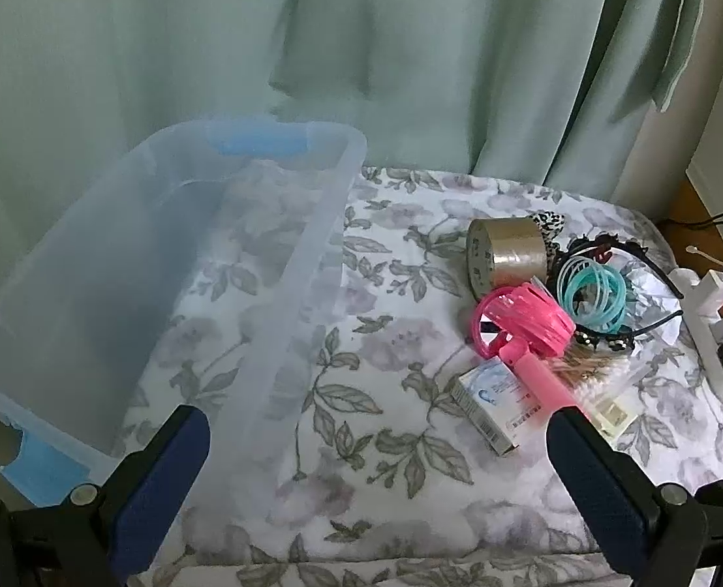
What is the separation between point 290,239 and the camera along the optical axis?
457 mm

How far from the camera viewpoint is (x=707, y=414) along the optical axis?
0.937ft

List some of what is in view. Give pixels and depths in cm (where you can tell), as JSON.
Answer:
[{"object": "clear plastic container", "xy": [163, 277]}, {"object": "floral blanket", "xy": [397, 505], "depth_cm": 25.8}]

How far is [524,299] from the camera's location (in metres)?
0.301

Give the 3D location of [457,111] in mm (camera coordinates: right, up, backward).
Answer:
(124, 239, -476)

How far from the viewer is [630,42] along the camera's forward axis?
317 millimetres

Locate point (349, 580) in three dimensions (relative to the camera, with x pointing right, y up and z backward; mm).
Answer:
(-9, -179, -204)

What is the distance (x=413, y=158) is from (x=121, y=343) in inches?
16.86

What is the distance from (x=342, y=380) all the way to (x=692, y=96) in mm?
568

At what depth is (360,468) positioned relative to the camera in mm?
279

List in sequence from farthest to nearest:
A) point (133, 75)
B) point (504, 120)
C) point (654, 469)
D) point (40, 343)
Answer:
point (504, 120), point (133, 75), point (654, 469), point (40, 343)

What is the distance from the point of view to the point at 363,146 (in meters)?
0.287

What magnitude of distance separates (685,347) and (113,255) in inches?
23.18

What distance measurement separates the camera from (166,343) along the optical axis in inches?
14.04

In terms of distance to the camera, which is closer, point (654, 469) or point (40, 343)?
point (40, 343)

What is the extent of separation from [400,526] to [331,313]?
207mm

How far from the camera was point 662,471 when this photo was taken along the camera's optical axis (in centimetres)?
25.4

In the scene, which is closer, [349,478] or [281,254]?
[349,478]
